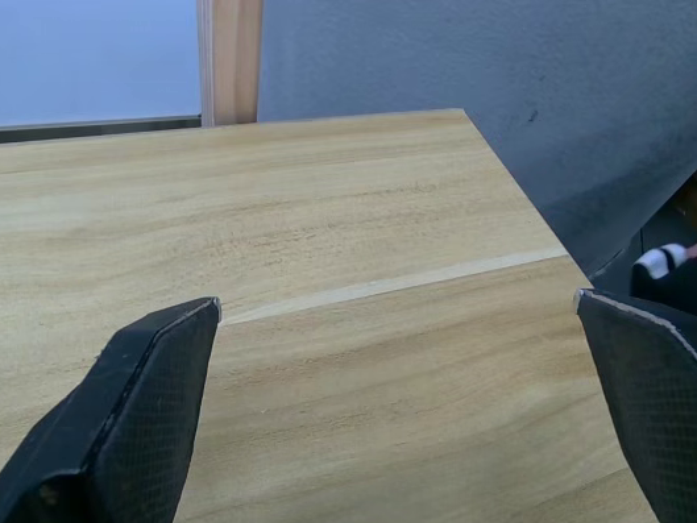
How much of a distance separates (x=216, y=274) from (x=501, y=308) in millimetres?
107

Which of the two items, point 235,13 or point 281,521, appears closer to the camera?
point 281,521

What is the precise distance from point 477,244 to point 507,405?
7.3 centimetres

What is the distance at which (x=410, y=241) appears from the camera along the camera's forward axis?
213mm

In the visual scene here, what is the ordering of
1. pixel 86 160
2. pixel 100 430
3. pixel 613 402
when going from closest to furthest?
pixel 100 430, pixel 613 402, pixel 86 160

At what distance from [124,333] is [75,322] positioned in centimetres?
10.3

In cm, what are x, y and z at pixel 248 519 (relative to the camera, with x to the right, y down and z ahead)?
(-2.6, 6.9, 13.8)

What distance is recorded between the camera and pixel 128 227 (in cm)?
19.3

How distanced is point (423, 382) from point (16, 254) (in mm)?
146

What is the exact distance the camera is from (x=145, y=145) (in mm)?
223

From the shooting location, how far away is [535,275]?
0.212 metres

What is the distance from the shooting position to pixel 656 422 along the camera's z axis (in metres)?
0.078

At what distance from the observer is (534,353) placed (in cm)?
18.6

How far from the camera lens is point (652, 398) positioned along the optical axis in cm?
7.9

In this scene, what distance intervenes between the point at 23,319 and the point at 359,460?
0.375 feet

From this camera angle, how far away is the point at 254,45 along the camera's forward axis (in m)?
0.254

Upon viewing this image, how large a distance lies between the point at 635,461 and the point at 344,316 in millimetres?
110

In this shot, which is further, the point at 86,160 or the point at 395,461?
the point at 86,160

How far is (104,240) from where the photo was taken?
0.188 metres

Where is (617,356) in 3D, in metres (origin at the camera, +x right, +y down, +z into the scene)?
(0.048, 0.017, 0.090)

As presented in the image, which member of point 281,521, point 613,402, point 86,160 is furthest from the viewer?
point 86,160

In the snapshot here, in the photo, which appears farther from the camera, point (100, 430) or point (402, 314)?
point (402, 314)

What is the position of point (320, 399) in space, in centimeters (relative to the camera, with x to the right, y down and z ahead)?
(-0.8, 4.3, 16.1)
